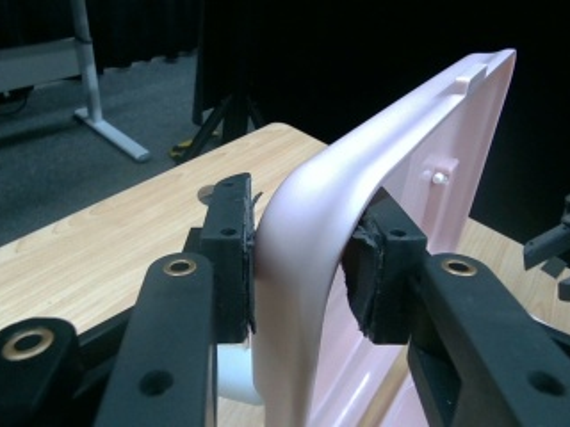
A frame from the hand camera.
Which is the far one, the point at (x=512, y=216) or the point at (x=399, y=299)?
The more distant is the point at (x=512, y=216).
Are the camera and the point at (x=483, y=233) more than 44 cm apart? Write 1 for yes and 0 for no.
1
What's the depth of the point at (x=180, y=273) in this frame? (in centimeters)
The point at (x=180, y=273) sits about 7.2 cm away.
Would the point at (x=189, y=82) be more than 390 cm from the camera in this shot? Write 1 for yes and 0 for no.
0
